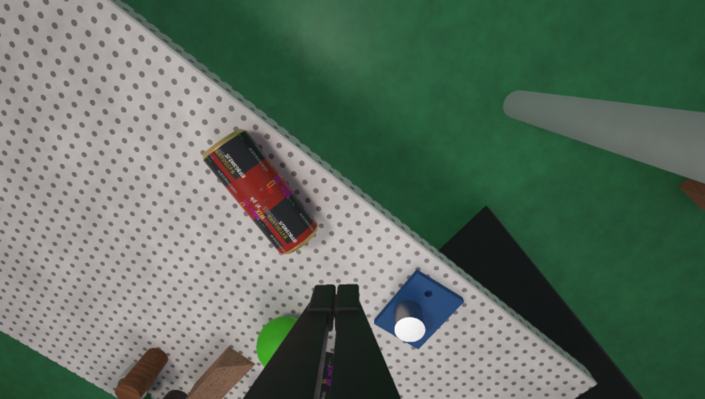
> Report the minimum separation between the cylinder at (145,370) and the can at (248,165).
0.272 m
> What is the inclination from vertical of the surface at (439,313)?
90°
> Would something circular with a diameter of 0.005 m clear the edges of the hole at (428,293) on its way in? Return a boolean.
true
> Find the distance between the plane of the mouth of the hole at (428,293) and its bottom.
0.008 m
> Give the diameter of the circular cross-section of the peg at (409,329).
0.035 m
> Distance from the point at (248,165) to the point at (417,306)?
0.257 m
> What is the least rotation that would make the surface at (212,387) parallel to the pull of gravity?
52°
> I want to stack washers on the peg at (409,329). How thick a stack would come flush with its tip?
0.032 m
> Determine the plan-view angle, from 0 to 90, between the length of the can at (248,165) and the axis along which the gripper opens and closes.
57°
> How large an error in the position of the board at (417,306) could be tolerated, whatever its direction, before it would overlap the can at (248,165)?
0.130 m
